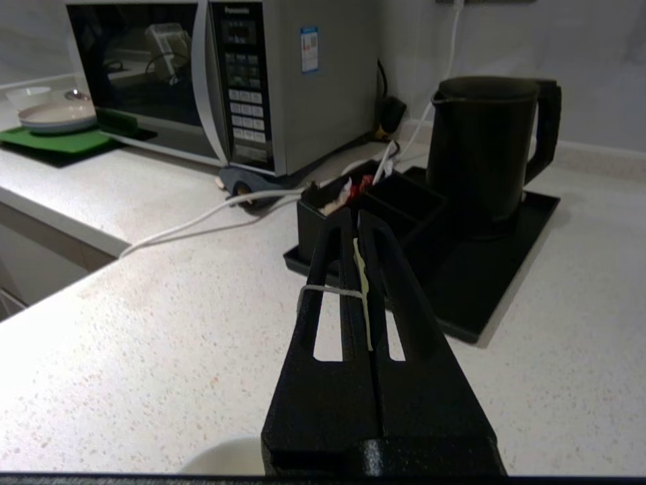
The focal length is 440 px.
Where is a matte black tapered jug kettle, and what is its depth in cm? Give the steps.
Location: (479, 167)
Edges: (487, 238), (497, 77)
Size in the image = sqrt((497 - 487)^2 + (238 - 77)^2) = 161 px
Real size ≈ 19.9 cm
Distance from the camera = focal length * real size / size in the image = 440 * 19.9 / 161 = 54.4 cm
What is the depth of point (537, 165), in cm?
60.5
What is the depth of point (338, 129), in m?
0.80
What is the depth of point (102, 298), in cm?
49.3
